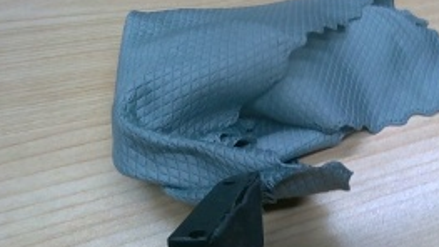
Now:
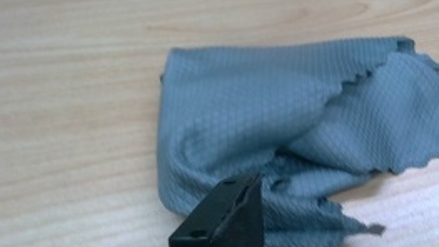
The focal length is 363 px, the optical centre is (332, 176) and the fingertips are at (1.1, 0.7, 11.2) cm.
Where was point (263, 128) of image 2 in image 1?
[222, 84]
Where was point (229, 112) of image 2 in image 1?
[183, 67]
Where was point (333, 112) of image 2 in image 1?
[300, 67]
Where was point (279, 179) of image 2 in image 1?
[243, 139]
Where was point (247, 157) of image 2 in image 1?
[208, 118]
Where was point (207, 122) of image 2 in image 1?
[159, 78]
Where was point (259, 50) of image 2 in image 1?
[225, 11]
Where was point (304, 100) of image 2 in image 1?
[265, 53]
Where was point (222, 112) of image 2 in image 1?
[175, 68]
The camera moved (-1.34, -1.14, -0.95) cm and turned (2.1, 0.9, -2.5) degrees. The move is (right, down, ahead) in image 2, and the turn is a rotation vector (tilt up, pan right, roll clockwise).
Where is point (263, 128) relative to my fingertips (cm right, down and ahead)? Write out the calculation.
Same point in image 1: (222, 84)
Lens distortion: small
Corrected for the turn = (222, 84) rotated by (-2.1, -0.9, 2.5) degrees = (221, 93)
Shift in x = 221 − 263 = -42 px
Pixels from centre = 221 − 332 = -111 px
Depth = (focal length × move right − pixels from centre × move ahead) ÷ shift = (363 × (-1.34) − (-111) × (-0.95)) ÷ (-42) = (-486.42 − 105.45) ÷ (-42) = -591.87 ÷ (-42) = 14.1 cm
Right of the camera = (x − centre x) × depth ÷ focal length = (263 − 332) × 14.1 ÷ 363 = -2.7 cm
Down from the camera = (y − centre y) × depth ÷ focal length = (128 − 176) × 14.1 ÷ 363 = -1.9 cm
From the fingertips = (right, down, depth) − fingertips = (-2.7, -1.9, 14.1) − (1.1, 0.7, 11.2) = (-3.8, -2.6, 2.9) cm
Would the fingertips close on that exact spot? no
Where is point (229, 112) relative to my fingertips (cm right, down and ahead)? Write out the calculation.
Same point in image 1: (183, 67)
Lens distortion: small
Corrected for the turn = (183, 67) rotated by (-2.1, -0.9, 2.5) degrees = (183, 74)
Shift in x = 183 − 229 = -46 px
Pixels from centre = 183 − 332 = -149 px
Depth = (focal length × move right − pixels from centre × move ahead) ÷ shift = (363 × (-1.34) − (-149) × (-0.95)) ÷ (-46) = (-486.42 − 141.55) ÷ (-46) = -627.97 ÷ (-46) = 13.7 cm
Right of the camera = (x − centre x) × depth ÷ focal length = (229 − 332) × 13.7 ÷ 363 = -3.9 cm
Down from the camera = (y − centre y) × depth ÷ focal length = (112 − 176) × 13.7 ÷ 363 = -2.4 cm
From the fingertips = (right, down, depth) − fingertips = (-3.9, -2.4, 13.7) − (1.1, 0.7, 11.2) = (-5.0, -3.1, 2.5) cm
Would the fingertips close on that exact spot? no
